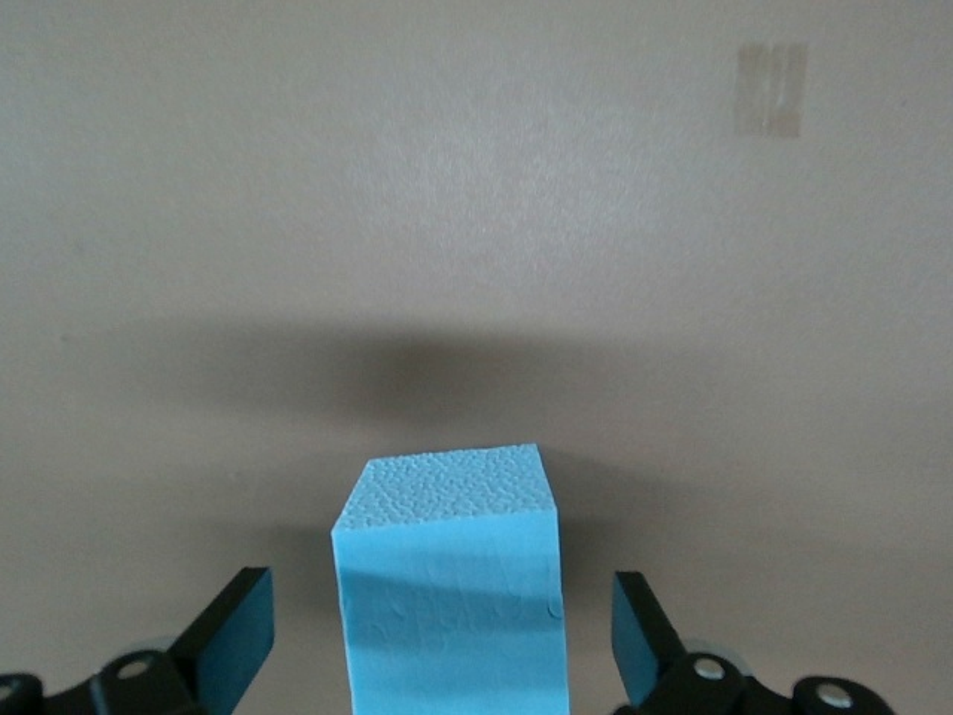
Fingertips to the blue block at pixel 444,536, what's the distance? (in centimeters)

2.1 cm from the fingertips.

